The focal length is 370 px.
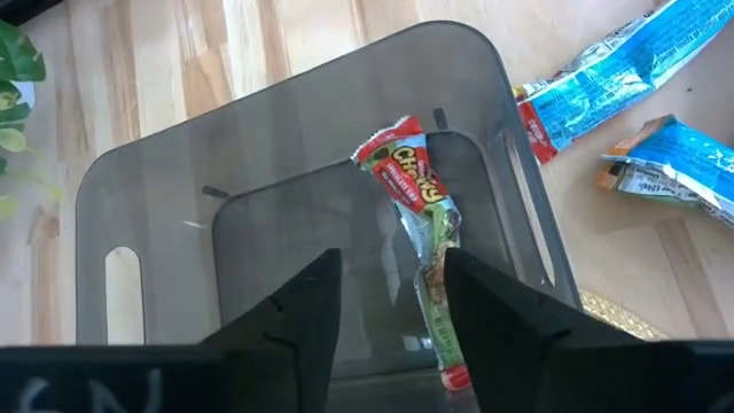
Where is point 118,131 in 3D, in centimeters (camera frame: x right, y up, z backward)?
(-19.1, 5.7, -28.9)

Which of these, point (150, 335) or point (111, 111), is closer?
point (150, 335)

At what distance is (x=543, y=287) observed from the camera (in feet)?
0.58

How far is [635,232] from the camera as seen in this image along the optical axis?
0.17 meters

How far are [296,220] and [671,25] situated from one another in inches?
7.96

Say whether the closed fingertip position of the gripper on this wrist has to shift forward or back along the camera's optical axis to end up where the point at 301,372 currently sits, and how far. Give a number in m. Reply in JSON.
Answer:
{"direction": "back", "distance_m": 0.049}

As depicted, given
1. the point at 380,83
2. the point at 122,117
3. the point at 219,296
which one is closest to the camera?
the point at 380,83

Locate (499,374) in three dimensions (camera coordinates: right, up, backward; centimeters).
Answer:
(2.7, -3.4, -7.5)

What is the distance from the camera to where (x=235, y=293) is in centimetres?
23.0

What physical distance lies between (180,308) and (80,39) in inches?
10.61

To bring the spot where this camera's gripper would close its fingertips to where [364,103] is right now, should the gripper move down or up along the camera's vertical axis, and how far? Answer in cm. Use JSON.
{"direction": "up", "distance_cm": 6.2}

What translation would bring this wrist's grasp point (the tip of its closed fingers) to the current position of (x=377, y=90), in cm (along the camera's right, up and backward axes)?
(-0.5, 6.6, -4.7)

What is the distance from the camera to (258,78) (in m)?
0.25

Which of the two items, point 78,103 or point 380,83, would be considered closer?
point 380,83

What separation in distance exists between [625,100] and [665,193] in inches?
1.76

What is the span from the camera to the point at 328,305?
8.3 centimetres

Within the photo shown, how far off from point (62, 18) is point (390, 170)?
1.175ft

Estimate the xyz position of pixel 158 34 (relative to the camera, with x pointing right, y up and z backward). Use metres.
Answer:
(-0.160, 0.132, -0.288)

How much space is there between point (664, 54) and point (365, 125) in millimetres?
134

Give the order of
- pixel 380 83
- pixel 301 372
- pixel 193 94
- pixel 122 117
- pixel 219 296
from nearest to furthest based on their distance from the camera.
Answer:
pixel 301 372 → pixel 380 83 → pixel 219 296 → pixel 193 94 → pixel 122 117

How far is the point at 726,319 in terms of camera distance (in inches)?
6.10

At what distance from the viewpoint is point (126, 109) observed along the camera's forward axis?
289 millimetres

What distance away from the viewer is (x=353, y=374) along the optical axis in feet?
0.66

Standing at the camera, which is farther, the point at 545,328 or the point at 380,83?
the point at 380,83

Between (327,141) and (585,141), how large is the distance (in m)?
0.13

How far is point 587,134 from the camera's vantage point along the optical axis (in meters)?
0.18

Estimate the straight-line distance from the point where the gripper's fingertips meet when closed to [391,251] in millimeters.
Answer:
94
